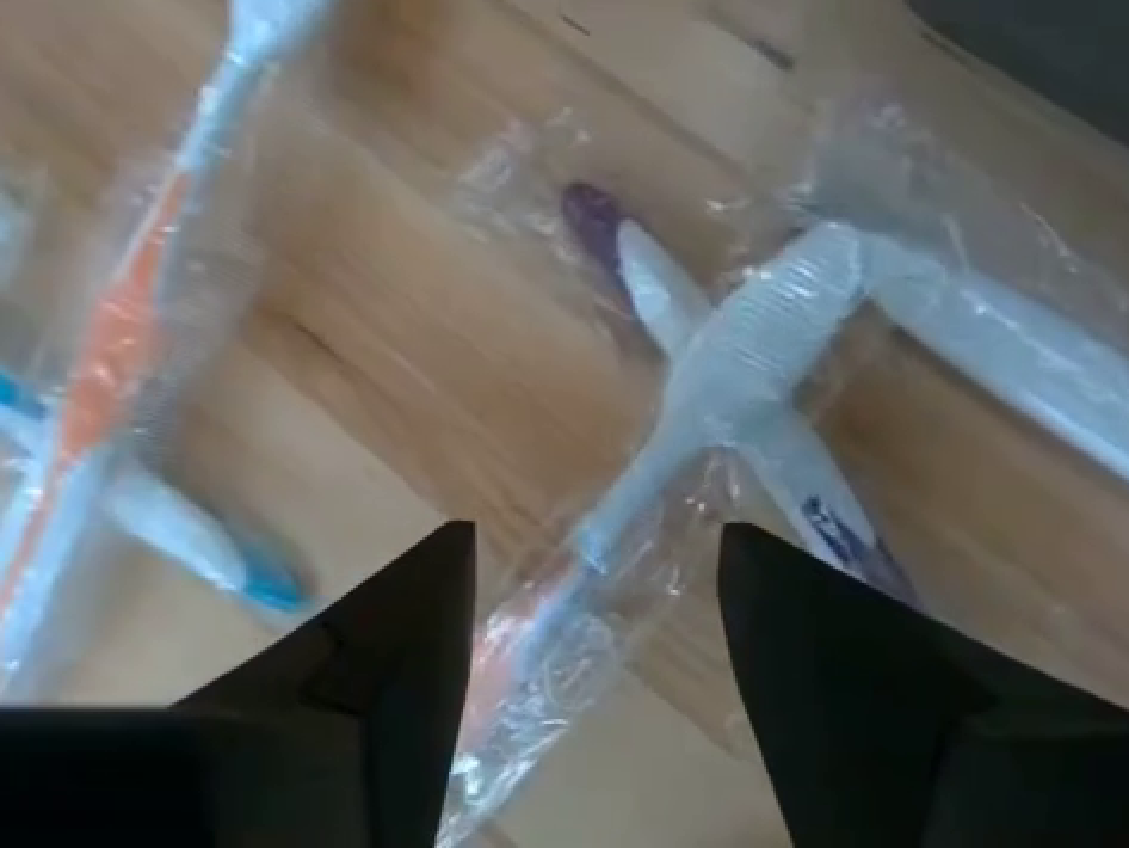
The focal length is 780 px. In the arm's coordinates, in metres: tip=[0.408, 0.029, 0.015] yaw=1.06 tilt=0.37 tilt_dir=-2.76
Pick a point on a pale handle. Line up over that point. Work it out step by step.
Pale handle: pixel (691, 431)
Where the gripper would land: (630, 510)
Error right in the image ≈ 0.011 m
Error up in the image ≈ 0.014 m
Image right, in the arm's axes = (cos(yaw), sin(yaw)) = (cos(1.06), sin(1.06)) = (0.489, 0.872)
Image up, in the arm's axes = (-sin(yaw), cos(yaw)) = (-0.872, 0.489)
Move = error right * image right + error up * image up = 0.011 * (0.489, 0.872) + 0.014 * (-0.872, 0.489) = (-0.007, 0.016) m
New position = tip + move = (0.408, 0.029) + (-0.007, 0.016) = (0.401, 0.045) m
Length of the move = sqrt((-0.007)^2 + 0.016^2) = 0.017 m
Lined up before moving (within 0.02 m)? 0.017 < 0.02, so yes
